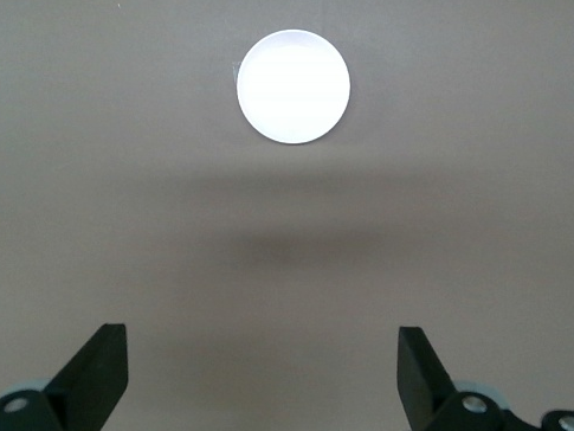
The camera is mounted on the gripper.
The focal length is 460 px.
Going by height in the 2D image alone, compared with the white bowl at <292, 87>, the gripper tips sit lower.
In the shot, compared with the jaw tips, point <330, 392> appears lower.
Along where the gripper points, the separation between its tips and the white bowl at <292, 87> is 37.4 centimeters.
